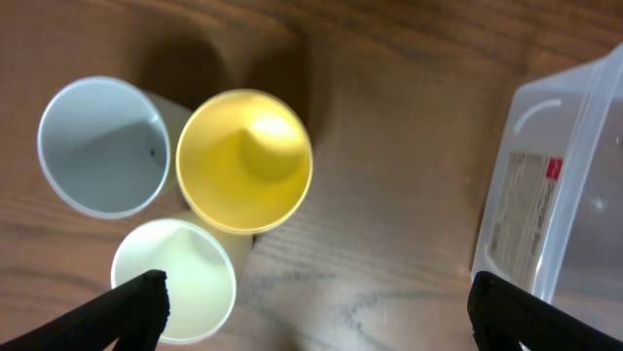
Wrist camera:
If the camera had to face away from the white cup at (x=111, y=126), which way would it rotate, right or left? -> Right
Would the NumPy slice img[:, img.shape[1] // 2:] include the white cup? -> No
